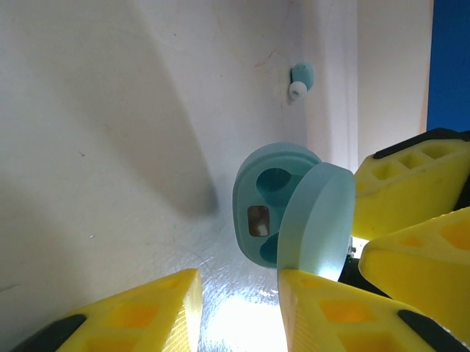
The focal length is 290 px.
- What planar move lines the claw up with the pale blue charging case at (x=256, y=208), no forward motion? A rough figure will do.
- The planar move that aligns the end effector with the pale blue charging case is 1 cm to the right and 1 cm up.
- In gripper-forward terms, how far away is the pale blue charging case from the tips? A rough figure will do.
- The forward offset of the pale blue charging case from the gripper's fingertips along the gripper's pointing direction is 3 cm.
